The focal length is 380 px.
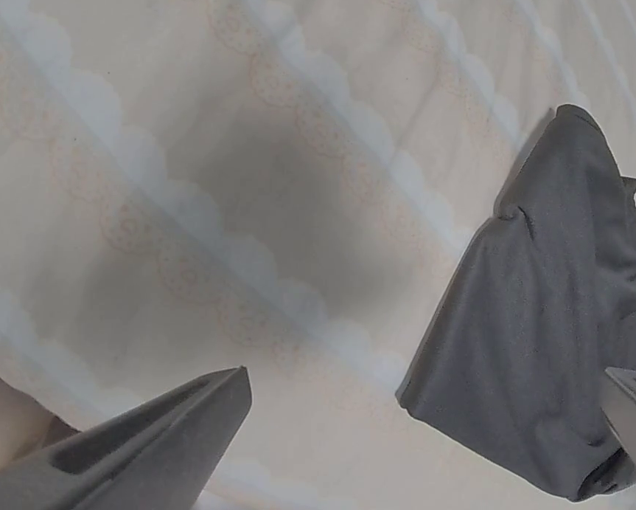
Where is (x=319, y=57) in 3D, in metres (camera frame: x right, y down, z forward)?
(-0.002, -0.083, 0.150)

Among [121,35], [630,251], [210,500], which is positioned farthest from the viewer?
[630,251]

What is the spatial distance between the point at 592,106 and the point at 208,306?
289 mm

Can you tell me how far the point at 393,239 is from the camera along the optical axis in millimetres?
175

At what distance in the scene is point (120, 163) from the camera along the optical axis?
0.132 m

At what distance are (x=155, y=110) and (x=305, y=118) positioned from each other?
58 mm

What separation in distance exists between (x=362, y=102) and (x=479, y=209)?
0.088 m

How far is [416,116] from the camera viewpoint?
17.2 centimetres

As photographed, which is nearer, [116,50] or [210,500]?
[116,50]

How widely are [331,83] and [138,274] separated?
0.352 feet

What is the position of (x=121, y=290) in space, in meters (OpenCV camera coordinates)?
(-0.072, 0.014, 0.139)

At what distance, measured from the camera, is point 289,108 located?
0.491ft

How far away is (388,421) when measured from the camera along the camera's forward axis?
18.8 centimetres

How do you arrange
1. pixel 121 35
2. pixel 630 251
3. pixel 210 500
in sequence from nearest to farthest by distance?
pixel 121 35 → pixel 210 500 → pixel 630 251

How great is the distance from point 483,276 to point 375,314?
0.062 m

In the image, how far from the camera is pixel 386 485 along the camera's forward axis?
0.638 ft

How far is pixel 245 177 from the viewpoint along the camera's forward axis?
14.8cm

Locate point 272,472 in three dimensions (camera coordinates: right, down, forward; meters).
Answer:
(-0.024, 0.099, 0.170)

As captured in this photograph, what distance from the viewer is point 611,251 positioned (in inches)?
8.68

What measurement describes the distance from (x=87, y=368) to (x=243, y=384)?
0.247 feet

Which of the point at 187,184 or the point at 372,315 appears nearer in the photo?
the point at 187,184

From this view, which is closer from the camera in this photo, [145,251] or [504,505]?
[145,251]

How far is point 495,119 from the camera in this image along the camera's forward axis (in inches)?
7.51
